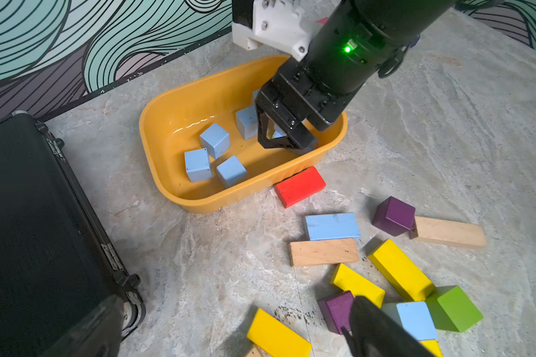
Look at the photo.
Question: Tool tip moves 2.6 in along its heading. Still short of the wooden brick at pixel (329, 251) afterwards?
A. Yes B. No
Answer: A

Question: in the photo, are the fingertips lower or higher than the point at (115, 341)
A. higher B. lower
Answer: A

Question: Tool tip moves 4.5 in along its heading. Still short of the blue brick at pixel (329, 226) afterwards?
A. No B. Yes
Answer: B

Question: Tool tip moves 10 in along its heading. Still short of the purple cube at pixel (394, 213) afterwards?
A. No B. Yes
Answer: A

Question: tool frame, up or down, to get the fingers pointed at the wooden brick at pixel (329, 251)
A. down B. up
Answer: A

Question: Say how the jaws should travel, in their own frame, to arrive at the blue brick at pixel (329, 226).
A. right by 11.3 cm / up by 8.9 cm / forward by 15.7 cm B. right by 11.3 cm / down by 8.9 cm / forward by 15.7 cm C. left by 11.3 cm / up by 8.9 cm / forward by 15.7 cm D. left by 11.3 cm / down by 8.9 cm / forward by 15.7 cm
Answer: B

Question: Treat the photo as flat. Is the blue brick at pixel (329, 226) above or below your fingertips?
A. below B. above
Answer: B

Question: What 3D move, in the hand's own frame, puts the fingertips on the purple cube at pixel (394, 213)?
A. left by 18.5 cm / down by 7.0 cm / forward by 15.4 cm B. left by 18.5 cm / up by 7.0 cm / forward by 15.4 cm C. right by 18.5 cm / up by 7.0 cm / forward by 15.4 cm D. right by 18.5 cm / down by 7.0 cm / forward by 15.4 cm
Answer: D

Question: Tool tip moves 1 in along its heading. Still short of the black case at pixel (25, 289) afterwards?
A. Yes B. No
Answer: A

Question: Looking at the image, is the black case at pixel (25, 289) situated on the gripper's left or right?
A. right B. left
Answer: B

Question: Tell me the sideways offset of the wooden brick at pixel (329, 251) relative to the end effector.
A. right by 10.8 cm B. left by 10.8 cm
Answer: A

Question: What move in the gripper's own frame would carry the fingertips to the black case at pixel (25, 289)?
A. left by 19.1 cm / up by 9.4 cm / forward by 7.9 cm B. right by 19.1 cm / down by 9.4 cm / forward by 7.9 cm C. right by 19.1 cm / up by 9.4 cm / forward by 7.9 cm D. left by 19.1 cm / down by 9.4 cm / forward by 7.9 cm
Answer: D

